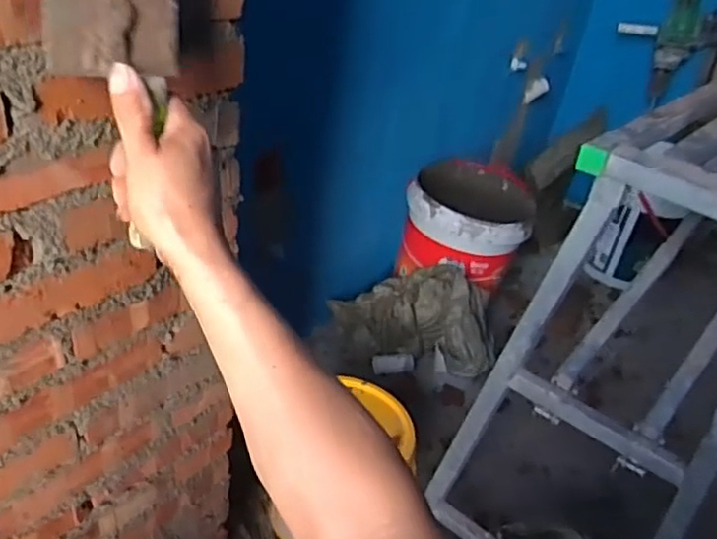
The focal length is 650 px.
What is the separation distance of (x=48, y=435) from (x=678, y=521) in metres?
0.774

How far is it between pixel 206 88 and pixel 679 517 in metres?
0.774

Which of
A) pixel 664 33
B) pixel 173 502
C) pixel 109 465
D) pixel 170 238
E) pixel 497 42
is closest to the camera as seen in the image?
pixel 170 238

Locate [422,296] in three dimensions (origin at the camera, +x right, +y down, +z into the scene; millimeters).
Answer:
(151, 71, 1595)

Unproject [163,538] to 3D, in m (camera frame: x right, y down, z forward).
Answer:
(-0.280, 0.387, 0.891)

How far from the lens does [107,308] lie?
631mm

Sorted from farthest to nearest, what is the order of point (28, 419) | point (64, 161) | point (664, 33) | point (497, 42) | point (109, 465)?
1. point (664, 33)
2. point (497, 42)
3. point (109, 465)
4. point (28, 419)
5. point (64, 161)

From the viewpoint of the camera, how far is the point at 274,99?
159.3 centimetres

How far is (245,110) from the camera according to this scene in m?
1.641

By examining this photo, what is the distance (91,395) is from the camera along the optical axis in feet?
2.176

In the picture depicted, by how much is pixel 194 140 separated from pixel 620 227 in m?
1.797

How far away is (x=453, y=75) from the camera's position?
1.690 m

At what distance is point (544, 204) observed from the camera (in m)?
2.408

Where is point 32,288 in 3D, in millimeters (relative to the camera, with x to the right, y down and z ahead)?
(-282, 18, 554)

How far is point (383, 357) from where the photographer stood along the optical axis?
158.4cm

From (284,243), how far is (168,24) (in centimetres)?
75.0

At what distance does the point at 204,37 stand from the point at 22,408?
37.9 cm

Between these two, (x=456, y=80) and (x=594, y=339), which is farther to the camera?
(x=456, y=80)

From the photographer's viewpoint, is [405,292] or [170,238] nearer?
[170,238]

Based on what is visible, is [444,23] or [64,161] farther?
[444,23]

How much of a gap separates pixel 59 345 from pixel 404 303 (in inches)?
41.58

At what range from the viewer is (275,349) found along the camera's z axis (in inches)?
17.30

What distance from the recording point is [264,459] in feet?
1.428
